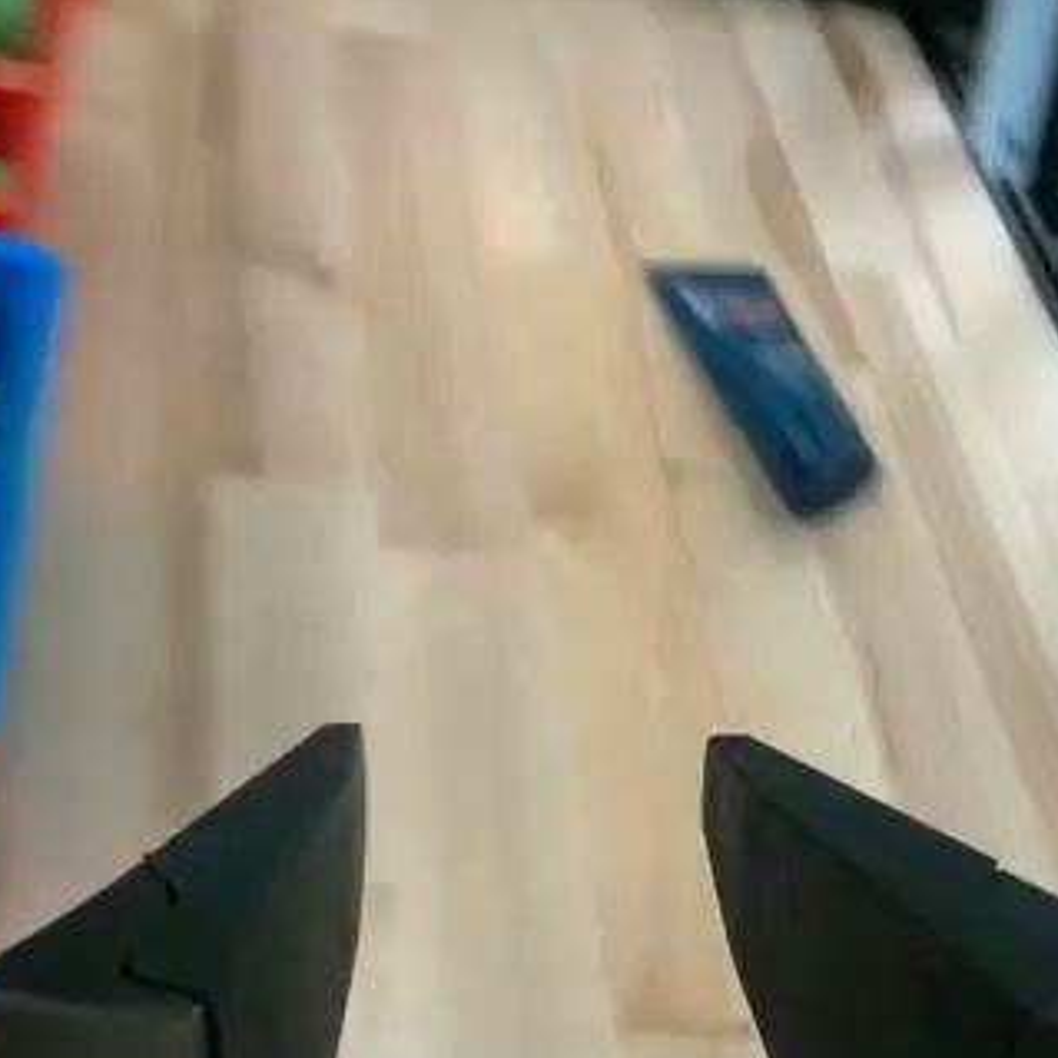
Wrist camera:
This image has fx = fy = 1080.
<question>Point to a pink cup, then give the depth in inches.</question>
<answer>not visible</answer>
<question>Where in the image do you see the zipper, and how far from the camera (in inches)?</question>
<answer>no zipper in this image</answer>
